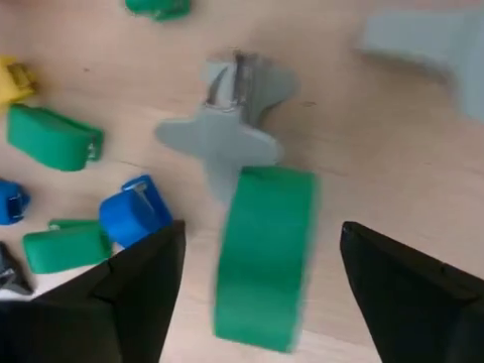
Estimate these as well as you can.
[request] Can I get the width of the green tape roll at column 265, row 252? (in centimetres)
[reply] Probably around 2.4 centimetres.
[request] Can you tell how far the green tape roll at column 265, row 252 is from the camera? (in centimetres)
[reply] About 9.2 centimetres.
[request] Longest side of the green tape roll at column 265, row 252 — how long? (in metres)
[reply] 0.056 metres end to end.
